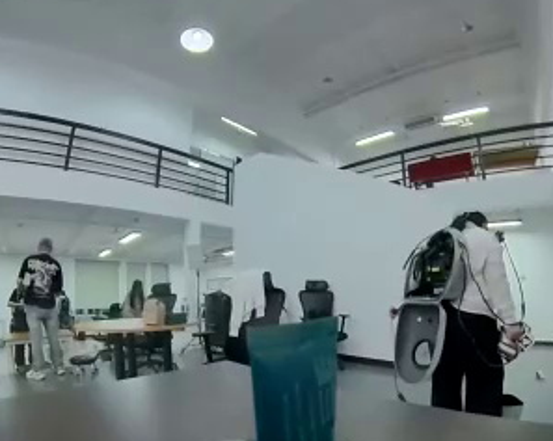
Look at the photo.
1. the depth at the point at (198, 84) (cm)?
It's about 605.5 centimetres away.
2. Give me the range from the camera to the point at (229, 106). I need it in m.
About 6.649 metres.
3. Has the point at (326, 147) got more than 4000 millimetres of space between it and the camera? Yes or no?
yes
